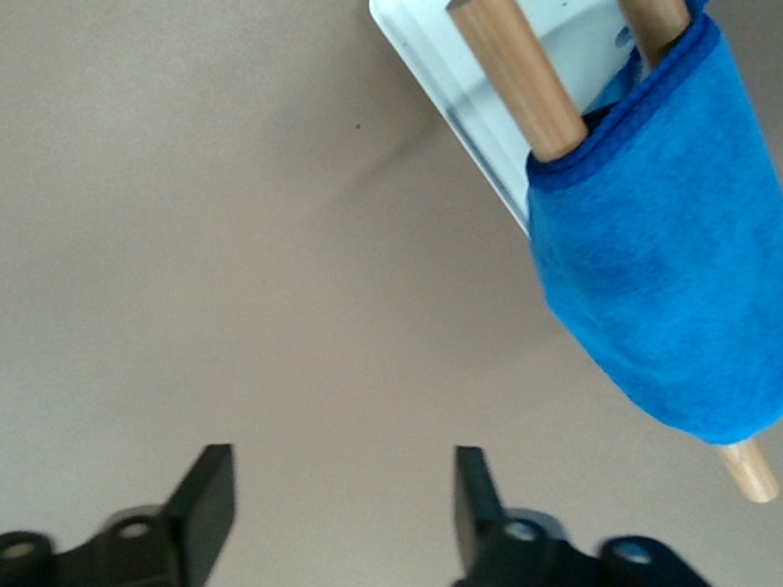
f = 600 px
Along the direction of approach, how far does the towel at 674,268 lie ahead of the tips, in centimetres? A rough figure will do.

roughly 2cm

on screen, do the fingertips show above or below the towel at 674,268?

below

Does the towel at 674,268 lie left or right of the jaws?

right

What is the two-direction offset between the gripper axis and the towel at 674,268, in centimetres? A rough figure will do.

10cm to the right; 6cm up

